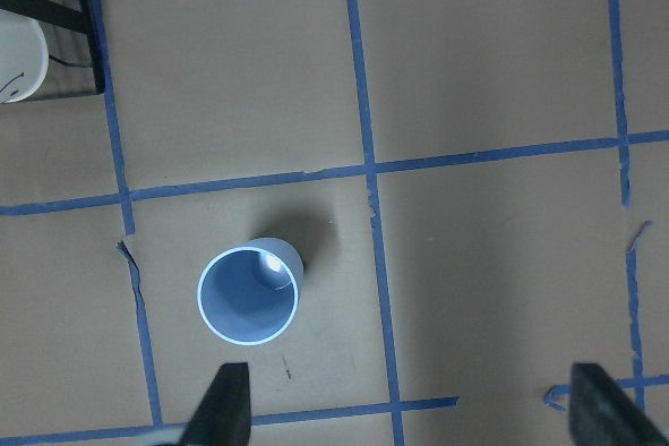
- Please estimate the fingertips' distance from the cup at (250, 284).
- 36.6cm
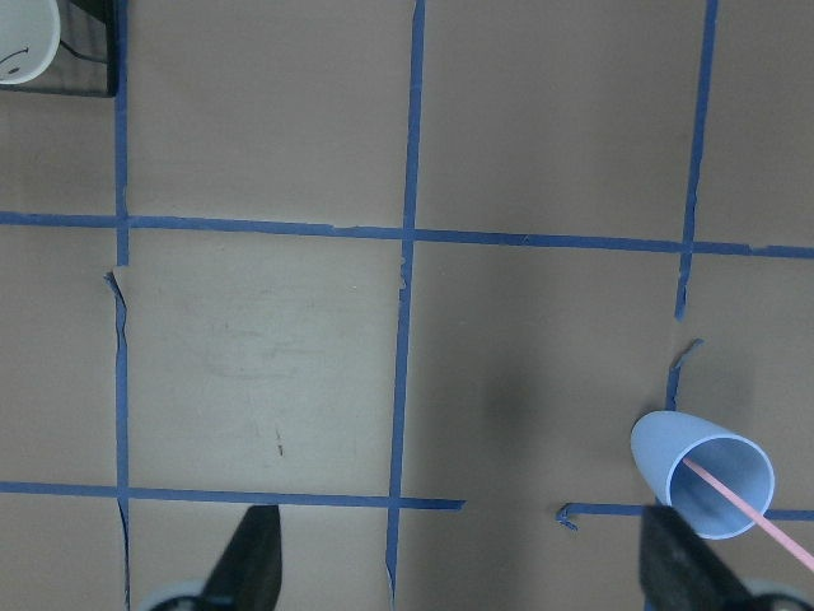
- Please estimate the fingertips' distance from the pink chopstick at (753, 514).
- 32.6cm
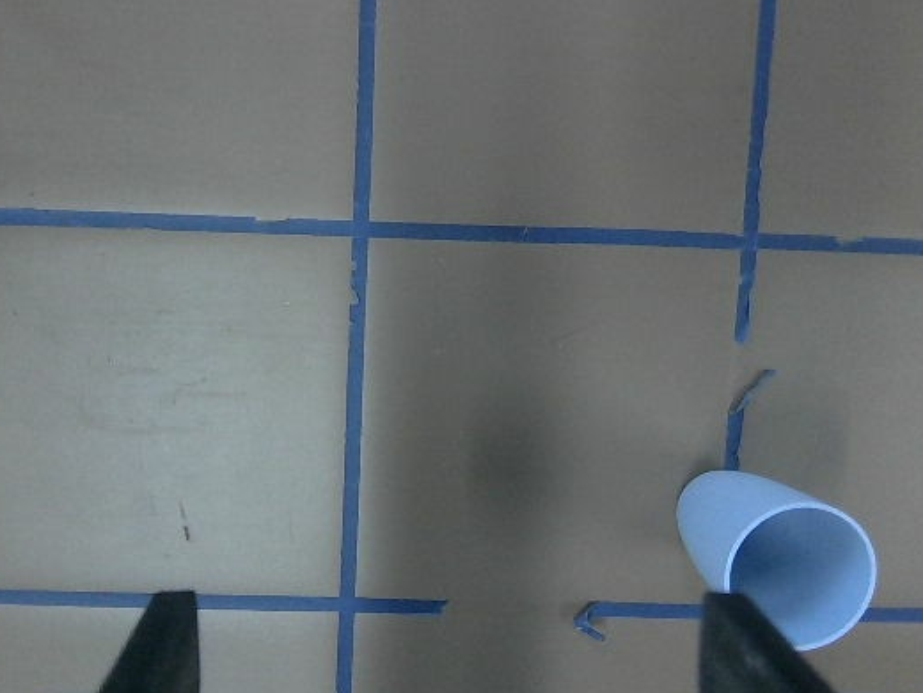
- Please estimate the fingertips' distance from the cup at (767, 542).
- 42.4cm
